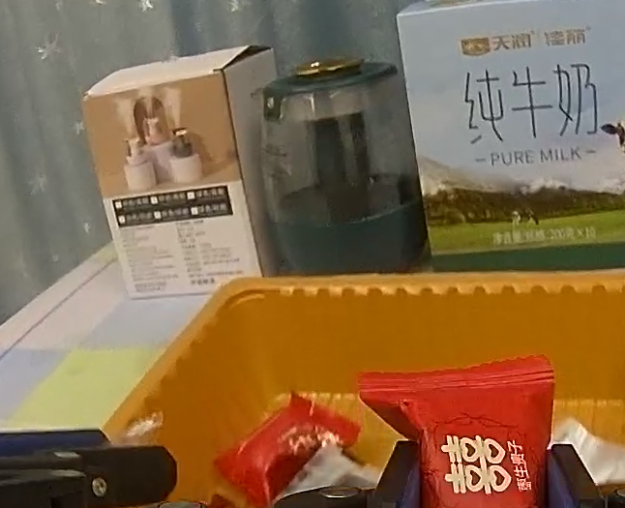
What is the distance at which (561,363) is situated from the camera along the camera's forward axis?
0.359 metres

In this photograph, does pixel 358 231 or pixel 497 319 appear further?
pixel 358 231

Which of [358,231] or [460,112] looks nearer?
[460,112]

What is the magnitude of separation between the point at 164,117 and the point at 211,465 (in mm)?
297

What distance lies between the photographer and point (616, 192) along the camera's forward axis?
479mm

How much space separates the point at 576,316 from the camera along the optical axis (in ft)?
1.144

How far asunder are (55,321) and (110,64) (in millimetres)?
338

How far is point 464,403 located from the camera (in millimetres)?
141

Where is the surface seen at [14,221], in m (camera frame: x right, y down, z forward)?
(-0.423, -0.049, 0.959)

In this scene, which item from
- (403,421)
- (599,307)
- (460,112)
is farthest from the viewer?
(460,112)

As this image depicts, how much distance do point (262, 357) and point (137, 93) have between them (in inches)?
10.12

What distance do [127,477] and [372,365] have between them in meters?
0.233

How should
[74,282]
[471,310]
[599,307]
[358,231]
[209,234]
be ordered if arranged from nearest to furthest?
1. [599,307]
2. [471,310]
3. [358,231]
4. [209,234]
5. [74,282]

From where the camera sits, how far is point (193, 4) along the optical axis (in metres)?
0.767

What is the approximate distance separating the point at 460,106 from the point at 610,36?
115 mm

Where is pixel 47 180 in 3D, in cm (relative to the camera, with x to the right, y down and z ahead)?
(-36.3, -10.0, 93.5)

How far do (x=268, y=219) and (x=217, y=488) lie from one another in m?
0.281

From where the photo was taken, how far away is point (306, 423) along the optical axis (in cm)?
35.8

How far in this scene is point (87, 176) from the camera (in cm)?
90.9

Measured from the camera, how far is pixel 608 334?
0.344 m

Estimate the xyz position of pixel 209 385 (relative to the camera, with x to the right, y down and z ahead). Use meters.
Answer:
(-0.058, 0.071, 0.392)

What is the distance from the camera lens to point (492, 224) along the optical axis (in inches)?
20.37

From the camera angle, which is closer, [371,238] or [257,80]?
[371,238]
